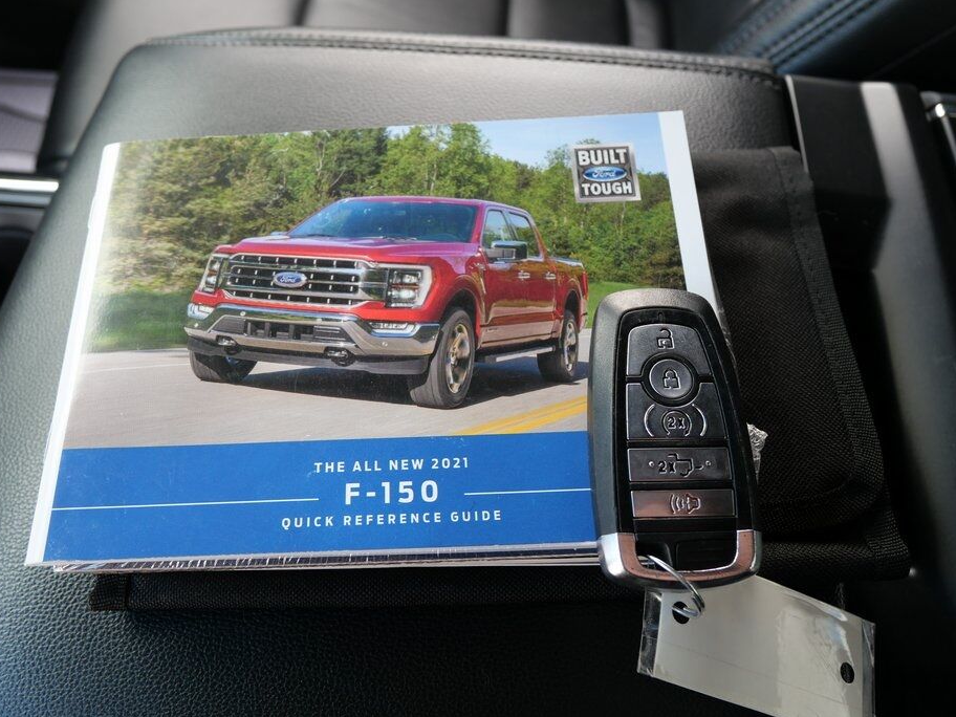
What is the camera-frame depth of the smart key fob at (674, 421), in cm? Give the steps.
Edge pixels: (657, 288), (682, 587)
True size across the view ≈ 8.2 cm
Size in the image = √((682 − 657)² + (587 − 288)²) = 300 px
Focal length ≈ 740 px
Depth = focal length × true size ÷ size in the image = 740 × 8.2 ÷ 300 = 20.2 cm
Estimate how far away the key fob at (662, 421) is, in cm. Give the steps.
Edge pixels: (660, 289), (681, 587)
True size across the view ≈ 8.1 cm
Size in the image = √((681 − 660)² + (587 − 289)²) = 299 px
Depth = focal length × true size ÷ size in the image = 740 × 8.1 ÷ 299 = 20.0 cm
